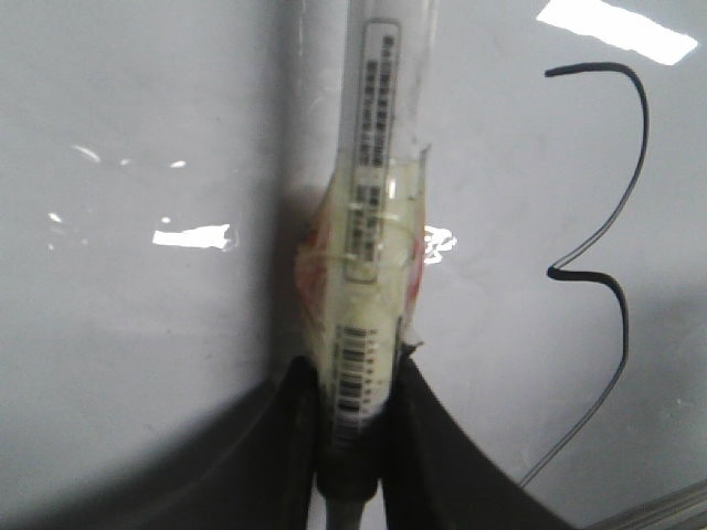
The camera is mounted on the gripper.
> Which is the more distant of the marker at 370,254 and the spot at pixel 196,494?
The marker at 370,254 is further away.
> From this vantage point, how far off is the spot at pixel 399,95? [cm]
Approximately 8.7 centimetres.
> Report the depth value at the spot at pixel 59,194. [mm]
About 94 millimetres.
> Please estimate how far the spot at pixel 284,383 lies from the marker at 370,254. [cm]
It comes to 2.9 centimetres.
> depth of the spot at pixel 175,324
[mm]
Close to 108 millimetres.
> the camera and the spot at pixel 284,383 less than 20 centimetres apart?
yes
